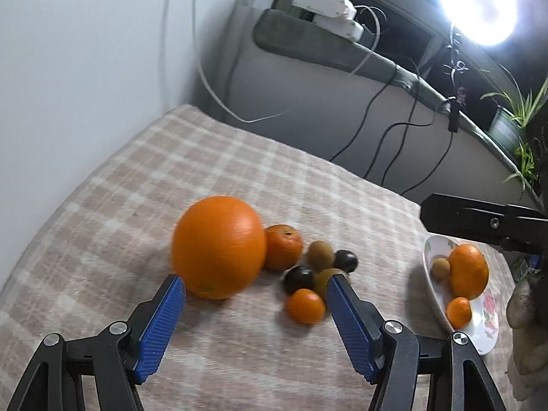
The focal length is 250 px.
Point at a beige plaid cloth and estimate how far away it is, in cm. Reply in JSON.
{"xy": [248, 388], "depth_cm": 12.7}
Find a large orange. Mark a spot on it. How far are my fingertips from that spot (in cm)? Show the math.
Where the fingertips would meet: pixel (255, 277), depth ≈ 13.1 cm
Large orange: pixel (219, 236), depth ≈ 14.2 cm
Forward = object depth − fingertip depth = 14.2 − 13.1 = 1.1 cm
Right of the fingertips ≈ -2.1 cm
Down from the fingertips ≈ -2.1 cm
Distance = √(forward² + right² + down²) = √(1.1² + (-2.1)² + (-2.1)²) = 3.2 cm
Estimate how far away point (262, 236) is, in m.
0.17
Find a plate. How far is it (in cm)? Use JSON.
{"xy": [433, 247], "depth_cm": 25.9}
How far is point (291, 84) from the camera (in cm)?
43.4
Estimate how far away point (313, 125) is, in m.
0.47
